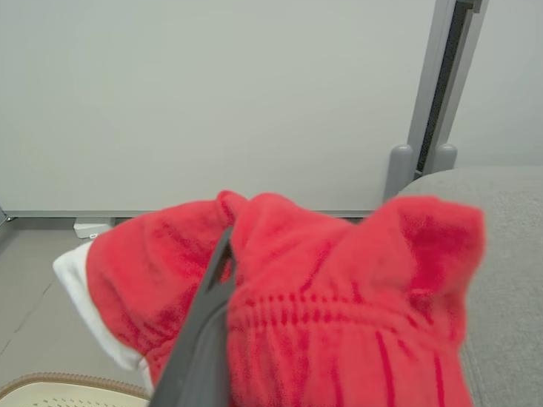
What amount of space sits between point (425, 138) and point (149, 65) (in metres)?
0.52

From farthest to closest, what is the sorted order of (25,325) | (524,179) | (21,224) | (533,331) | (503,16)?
(21,224), (25,325), (503,16), (524,179), (533,331)

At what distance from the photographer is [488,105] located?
643 millimetres

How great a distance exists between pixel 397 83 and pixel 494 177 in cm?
27.9

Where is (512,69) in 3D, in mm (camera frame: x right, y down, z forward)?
(392, -219, 604)

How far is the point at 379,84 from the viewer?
63.2 centimetres

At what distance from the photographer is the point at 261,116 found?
0.68 meters

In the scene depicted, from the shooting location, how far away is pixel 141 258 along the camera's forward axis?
3.94 inches

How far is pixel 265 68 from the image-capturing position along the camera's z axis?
624 millimetres

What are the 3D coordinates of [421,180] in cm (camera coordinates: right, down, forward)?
(18.6, -2.8, 45.9)

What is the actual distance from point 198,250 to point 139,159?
0.71m

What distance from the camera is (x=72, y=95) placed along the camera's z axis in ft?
2.19

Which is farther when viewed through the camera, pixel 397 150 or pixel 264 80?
pixel 397 150

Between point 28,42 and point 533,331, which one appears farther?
point 28,42

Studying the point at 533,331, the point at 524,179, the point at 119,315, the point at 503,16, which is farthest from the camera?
the point at 503,16

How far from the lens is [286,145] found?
2.332 ft

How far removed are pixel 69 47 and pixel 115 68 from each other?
84 millimetres

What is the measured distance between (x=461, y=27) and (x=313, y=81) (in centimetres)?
23.9

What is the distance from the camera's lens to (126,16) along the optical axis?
0.58m

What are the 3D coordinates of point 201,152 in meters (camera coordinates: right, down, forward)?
(-0.141, -0.104, 0.728)

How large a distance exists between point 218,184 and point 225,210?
68.5cm

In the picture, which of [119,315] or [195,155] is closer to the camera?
[119,315]

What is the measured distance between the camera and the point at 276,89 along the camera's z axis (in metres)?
0.64
